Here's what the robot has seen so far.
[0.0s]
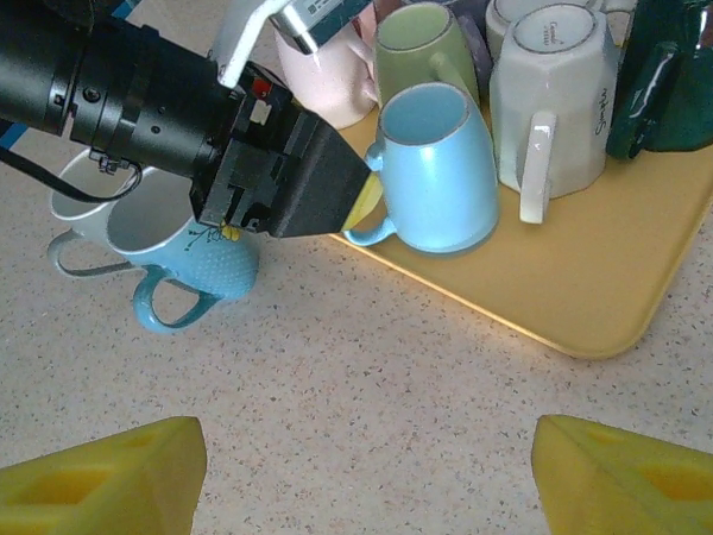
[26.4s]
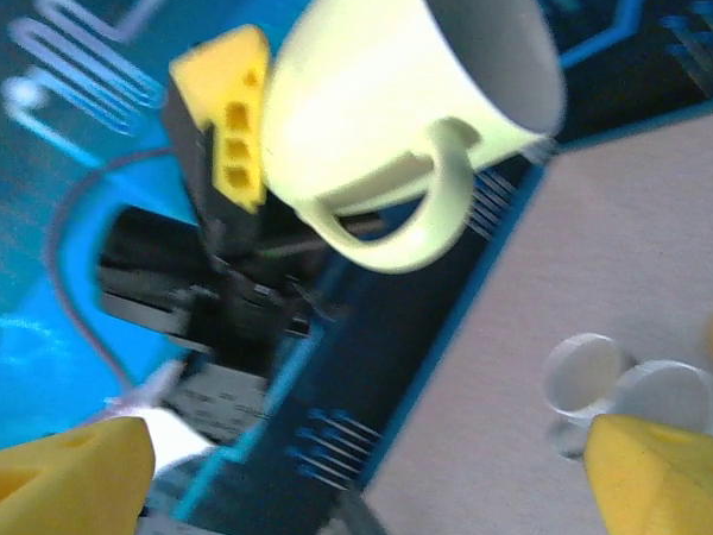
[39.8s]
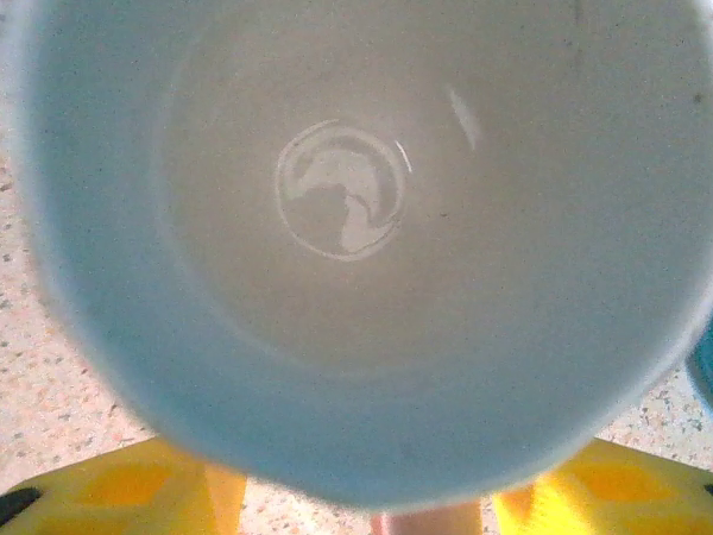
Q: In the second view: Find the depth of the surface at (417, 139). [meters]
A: It's about 0.136 meters away.
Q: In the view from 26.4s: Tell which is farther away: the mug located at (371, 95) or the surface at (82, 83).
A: The surface at (82, 83) is more distant.
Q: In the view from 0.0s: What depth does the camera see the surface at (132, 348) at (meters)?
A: Depth: 0.397 meters.
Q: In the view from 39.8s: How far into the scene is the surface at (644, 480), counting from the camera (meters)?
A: That's 0.067 meters.
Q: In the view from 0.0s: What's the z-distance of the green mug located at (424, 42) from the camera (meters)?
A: That's 0.317 meters.
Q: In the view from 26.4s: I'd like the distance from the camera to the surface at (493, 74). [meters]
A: I'd say 0.166 meters.
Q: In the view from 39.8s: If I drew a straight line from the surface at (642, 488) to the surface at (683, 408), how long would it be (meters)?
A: Around 0.147 meters.
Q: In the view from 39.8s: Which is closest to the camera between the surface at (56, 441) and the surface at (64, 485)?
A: The surface at (64, 485) is closest.
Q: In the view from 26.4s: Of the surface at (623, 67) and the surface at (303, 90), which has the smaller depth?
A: The surface at (303, 90), by the look of it.
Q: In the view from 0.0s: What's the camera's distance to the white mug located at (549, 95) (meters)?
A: I'd say 0.282 meters.
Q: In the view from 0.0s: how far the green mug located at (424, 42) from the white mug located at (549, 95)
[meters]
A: About 0.094 meters, straight-line.
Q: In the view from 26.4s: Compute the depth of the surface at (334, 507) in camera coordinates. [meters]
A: It's roughly 0.812 meters from the lens.
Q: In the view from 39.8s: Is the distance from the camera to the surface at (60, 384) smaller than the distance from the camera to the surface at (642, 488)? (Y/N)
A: N.
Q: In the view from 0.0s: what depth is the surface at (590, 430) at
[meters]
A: Somewhere near 0.080 meters.
